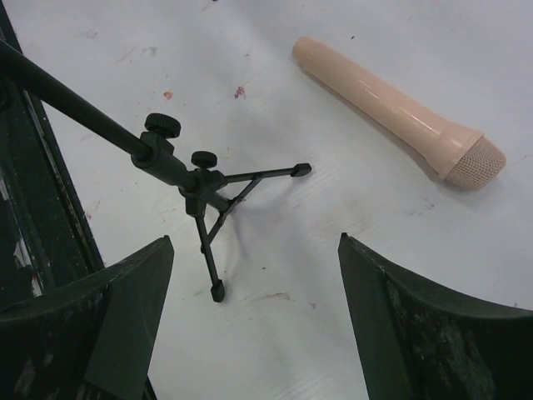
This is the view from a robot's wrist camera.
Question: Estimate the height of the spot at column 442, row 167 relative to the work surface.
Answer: About 0.032 meters

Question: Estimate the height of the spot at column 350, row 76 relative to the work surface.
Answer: About 0.028 meters

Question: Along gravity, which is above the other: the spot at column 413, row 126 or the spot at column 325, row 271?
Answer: The spot at column 413, row 126

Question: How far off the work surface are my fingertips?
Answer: About 0.182 meters

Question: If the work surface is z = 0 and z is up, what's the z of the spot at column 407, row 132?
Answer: About 0.028 meters

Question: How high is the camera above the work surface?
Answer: About 0.327 meters

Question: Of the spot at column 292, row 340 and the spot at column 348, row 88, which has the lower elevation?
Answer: The spot at column 292, row 340

